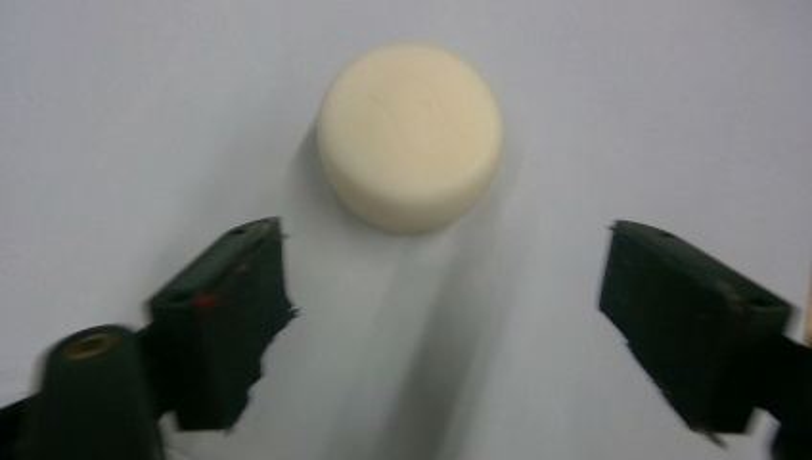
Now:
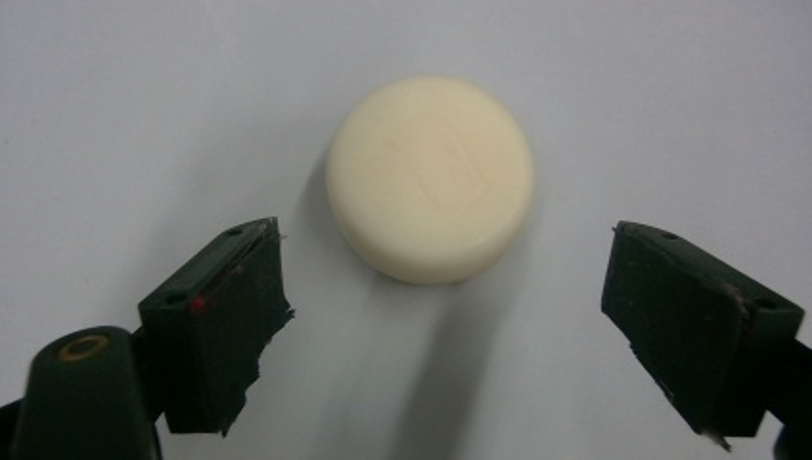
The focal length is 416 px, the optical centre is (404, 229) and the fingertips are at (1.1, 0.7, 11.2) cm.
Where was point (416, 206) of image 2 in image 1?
[396, 153]
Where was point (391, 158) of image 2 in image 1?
[376, 111]
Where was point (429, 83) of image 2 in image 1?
[414, 50]
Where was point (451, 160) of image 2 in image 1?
[429, 115]
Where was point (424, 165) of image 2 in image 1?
[405, 119]
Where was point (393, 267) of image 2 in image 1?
[380, 213]
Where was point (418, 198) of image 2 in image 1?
[398, 146]
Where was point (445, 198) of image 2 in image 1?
[422, 147]
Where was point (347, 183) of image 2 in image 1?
[336, 132]
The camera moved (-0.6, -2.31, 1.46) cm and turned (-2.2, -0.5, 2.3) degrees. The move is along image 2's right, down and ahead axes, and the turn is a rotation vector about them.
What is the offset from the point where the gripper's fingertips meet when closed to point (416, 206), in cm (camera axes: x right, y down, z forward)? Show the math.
Same point in image 1: (396, 153)
Lens distortion: small
Without the rotation = (396, 153) rotated by (2.2, 0.5, -2.3) degrees = (396, 137)
Parallax in y = 137 - 206 = -69 px
Pixels from centre = 137 - 229 = -92 px
Depth = (focal length * move down - pixels from centre * move ahead) / parallax = (416 * (-2.31) - (-92) * 1.46) / (-69) = (-960.96 - (-134.32)) / (-69) = -826.64 / (-69) = 12.0 cm
Right of the camera = (x - centre x) * depth / focal length = (416 - 404) * 12.0 / 416 = 0.3 cm
Down from the camera = (y - centre y) * depth / focal length = (206 - 229) * 12.0 / 416 = -0.7 cm
Offset = (right, down, depth) - fingertips = (0.3, -0.7, 12.0) - (1.1, 0.7, 11.2) = (-0.8, -1.4, 0.8) cm
Between the fingers? maybe
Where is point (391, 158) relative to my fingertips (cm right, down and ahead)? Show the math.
Same point in image 1: (376, 111)
Lens distortion: small
Without the rotation = (376, 111) rotated by (2.2, 0.5, -2.3) degrees = (374, 95)
Parallax in y = 95 - 158 = -63 px
Pixels from centre = 95 - 229 = -134 px
Depth = (focal length * move down - pixels from centre * move ahead) / parallax = (416 * (-2.31) - (-134) * 1.46) / (-63) = (-960.96 - (-195.64)) / (-63) = -765.32 / (-63) = 12.1 cm
Right of the camera = (x - centre x) * depth / focal length = (391 - 404) * 12.1 / 416 = -0.4 cm
Down from the camera = (y - centre y) * depth / focal length = (158 - 229) * 12.1 / 416 = -2.1 cm
Offset = (right, down, depth) - fingertips = (-0.4, -2.1, 12.1) - (1.1, 0.7, 11.2) = (-1.5, -2.8, 0.9) cm
Between the fingers? no
